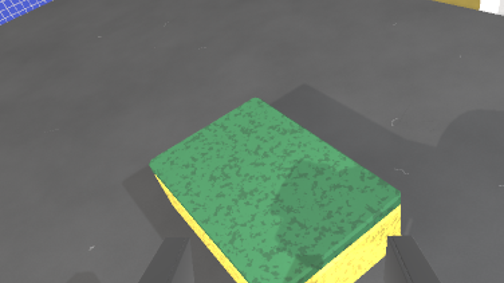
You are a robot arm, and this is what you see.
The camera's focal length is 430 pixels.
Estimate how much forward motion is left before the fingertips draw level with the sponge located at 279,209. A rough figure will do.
5 centimeters
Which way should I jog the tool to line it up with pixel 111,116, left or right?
left
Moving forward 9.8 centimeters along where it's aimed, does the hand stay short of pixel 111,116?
yes
